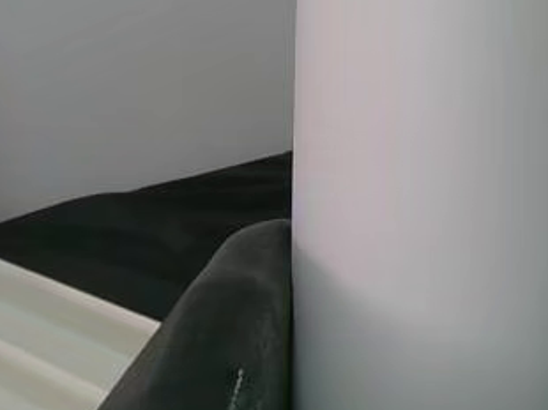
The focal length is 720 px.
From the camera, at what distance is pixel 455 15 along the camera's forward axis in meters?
0.078

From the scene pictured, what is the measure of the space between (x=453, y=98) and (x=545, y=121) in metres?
0.012

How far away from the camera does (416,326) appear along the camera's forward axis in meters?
0.073

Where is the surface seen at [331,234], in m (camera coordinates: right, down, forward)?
(0.006, 0.003, 0.080)

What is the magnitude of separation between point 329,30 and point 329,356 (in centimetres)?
3.7

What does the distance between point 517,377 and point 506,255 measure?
13 mm

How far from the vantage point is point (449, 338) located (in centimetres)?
7.2

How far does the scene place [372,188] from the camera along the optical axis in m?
0.077

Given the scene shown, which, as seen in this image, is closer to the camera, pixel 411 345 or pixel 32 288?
pixel 411 345

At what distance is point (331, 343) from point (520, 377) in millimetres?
20

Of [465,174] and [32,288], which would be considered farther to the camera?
[32,288]

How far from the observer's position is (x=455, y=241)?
74 mm

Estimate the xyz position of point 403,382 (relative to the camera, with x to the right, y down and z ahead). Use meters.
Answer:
(0.013, 0.018, 0.072)

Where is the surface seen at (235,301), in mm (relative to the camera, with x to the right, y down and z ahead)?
(-4, 10, 73)

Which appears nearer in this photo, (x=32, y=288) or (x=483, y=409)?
(x=483, y=409)

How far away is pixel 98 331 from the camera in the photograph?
39.6cm

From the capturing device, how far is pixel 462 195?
7.4 cm

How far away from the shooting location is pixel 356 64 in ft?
0.266

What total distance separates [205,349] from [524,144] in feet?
0.132

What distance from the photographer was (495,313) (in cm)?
7.2
